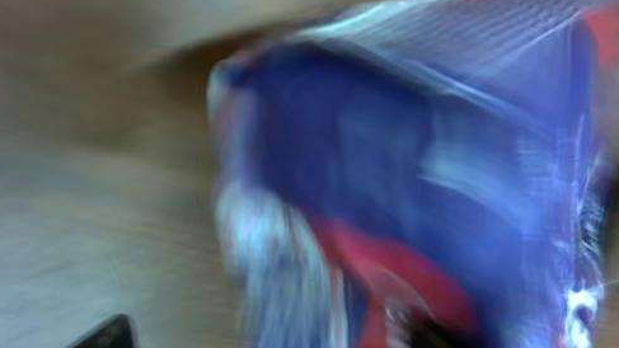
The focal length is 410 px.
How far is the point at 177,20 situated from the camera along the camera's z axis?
0.125m

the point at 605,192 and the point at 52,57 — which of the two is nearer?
the point at 52,57

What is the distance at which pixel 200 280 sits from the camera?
15.5 centimetres

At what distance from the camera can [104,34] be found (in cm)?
11.8

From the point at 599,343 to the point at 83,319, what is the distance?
1.058 ft

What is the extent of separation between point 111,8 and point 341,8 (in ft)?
0.248

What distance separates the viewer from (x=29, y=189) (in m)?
0.121

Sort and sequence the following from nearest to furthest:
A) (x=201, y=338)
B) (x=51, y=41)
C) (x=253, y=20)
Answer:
(x=51, y=41)
(x=253, y=20)
(x=201, y=338)

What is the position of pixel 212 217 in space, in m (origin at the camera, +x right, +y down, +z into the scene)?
(-0.036, 0.016, 0.149)

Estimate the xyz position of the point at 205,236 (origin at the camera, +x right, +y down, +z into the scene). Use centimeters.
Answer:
(-3.9, 2.3, 15.0)

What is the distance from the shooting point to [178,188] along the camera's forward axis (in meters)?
0.141

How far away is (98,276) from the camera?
137 mm

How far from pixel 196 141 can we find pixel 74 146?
0.126 ft

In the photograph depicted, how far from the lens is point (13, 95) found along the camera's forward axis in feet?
0.367

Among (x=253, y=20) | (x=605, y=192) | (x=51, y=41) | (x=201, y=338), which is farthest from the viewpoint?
(x=605, y=192)

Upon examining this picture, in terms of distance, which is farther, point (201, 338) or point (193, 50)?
point (201, 338)

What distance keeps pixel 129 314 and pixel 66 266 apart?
30 millimetres

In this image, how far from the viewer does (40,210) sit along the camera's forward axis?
0.405 feet

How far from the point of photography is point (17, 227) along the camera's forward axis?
0.400 feet

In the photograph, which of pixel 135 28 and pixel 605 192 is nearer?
pixel 135 28

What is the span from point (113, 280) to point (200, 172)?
0.050m

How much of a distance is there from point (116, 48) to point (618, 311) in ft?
1.107

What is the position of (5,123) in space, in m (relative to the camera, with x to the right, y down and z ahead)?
(-0.089, -0.015, 0.113)
